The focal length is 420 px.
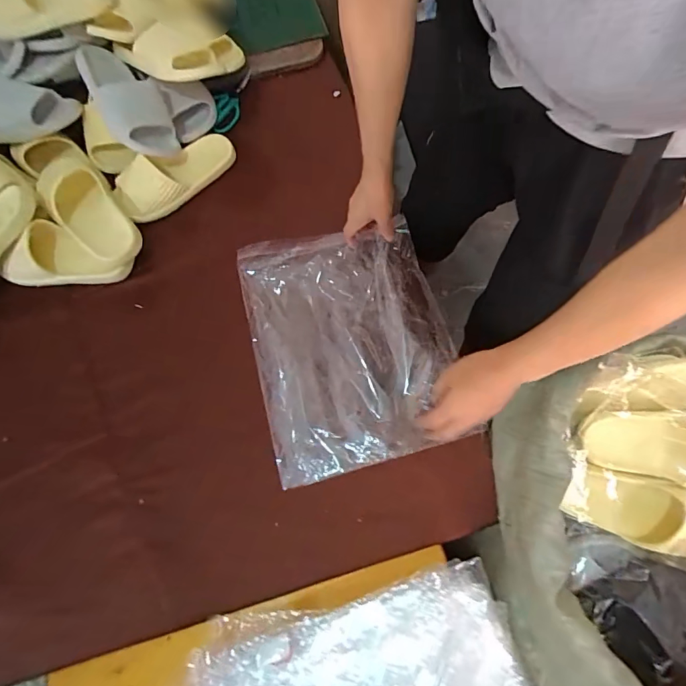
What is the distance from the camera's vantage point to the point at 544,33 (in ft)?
0.865

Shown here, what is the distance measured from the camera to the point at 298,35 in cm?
104.5

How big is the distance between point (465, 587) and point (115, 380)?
2.002ft

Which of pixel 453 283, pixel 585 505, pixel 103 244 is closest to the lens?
pixel 585 505

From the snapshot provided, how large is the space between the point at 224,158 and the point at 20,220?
0.376 meters

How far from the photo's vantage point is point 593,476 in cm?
57.5

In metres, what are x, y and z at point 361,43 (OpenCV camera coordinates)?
(0.018, -0.288, 0.403)

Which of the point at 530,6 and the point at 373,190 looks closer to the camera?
the point at 530,6

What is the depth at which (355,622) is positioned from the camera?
51.7 centimetres

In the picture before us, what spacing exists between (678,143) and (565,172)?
8.9 centimetres

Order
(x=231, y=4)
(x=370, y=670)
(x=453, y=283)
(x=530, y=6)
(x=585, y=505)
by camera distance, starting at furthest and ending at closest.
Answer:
1. (x=453, y=283)
2. (x=231, y=4)
3. (x=585, y=505)
4. (x=370, y=670)
5. (x=530, y=6)

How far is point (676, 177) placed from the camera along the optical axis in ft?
1.221

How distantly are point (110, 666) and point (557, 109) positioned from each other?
33.81 inches

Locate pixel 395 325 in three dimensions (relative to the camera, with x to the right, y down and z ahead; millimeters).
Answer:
(83, -28, 666)

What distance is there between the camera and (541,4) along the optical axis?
243 millimetres

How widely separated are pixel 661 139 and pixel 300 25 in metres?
1.009

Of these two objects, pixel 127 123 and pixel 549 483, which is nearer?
pixel 549 483

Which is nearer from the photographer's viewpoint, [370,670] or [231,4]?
[370,670]

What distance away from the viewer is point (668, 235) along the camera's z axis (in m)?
0.289

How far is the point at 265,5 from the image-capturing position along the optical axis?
1008mm

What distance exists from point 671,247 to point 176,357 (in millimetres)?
763

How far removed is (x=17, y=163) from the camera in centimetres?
81.0

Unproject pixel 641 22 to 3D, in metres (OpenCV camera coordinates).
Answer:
(0.145, -0.156, 0.204)
